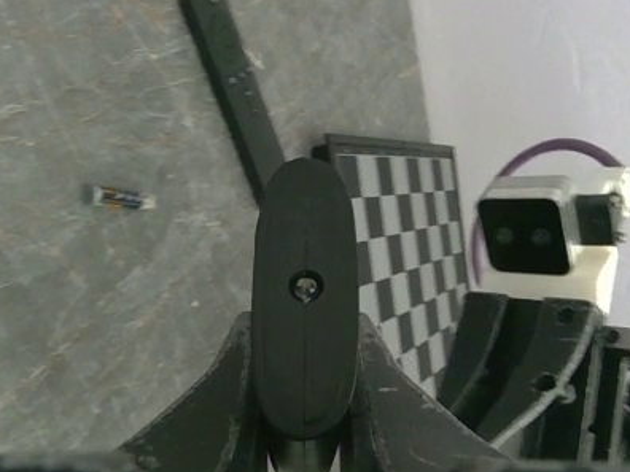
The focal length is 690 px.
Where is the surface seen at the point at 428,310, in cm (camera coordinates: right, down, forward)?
(11.2, 7.4, 67.9)

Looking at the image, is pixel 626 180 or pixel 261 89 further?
pixel 261 89

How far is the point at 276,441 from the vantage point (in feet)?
0.308

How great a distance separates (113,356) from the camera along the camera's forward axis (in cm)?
34.7

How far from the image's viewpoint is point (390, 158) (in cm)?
63.1

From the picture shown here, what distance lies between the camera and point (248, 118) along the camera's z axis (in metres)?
0.455

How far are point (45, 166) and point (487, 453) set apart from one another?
0.290 meters

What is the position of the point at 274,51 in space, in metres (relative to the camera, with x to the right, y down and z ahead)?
(-0.030, -0.137, 0.512)

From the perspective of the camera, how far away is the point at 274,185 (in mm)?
98

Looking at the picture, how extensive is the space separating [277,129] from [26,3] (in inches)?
8.53

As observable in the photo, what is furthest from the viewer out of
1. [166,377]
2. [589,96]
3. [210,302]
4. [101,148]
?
[589,96]

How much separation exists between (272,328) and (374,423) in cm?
1.8

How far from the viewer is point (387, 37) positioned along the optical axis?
71.3cm

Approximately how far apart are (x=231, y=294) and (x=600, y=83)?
51.6 centimetres

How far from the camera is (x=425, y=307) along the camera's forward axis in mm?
674

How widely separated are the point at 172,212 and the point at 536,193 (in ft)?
0.665

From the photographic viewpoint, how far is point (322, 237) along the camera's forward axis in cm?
9.6

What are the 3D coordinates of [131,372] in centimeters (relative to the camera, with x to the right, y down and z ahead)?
(-9.5, 7.1, 35.6)

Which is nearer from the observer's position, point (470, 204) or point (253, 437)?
point (253, 437)

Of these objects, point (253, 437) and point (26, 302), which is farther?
point (26, 302)

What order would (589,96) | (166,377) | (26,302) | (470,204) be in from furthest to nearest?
(470,204) > (589,96) > (166,377) > (26,302)

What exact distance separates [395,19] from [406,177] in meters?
0.189

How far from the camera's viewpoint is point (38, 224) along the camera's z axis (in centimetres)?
31.6
